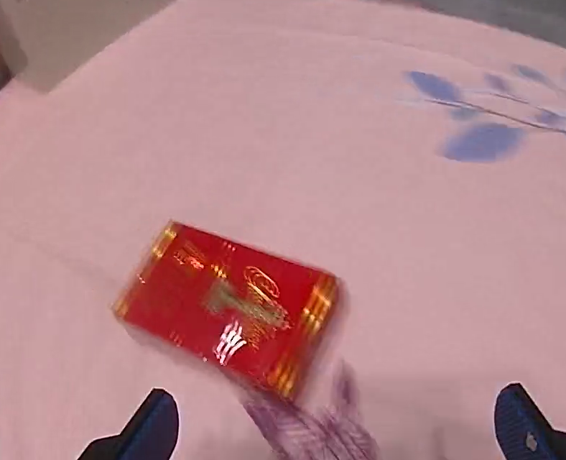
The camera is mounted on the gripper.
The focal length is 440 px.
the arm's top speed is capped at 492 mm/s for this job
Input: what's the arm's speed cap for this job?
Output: 492 mm/s
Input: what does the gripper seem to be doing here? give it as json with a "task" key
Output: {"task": "reaching toward the small packet, probably to pick it up"}
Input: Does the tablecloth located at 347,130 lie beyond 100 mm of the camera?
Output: yes
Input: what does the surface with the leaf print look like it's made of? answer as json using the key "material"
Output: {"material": "fabric"}
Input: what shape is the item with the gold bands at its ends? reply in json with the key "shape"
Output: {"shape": "rectangular box"}
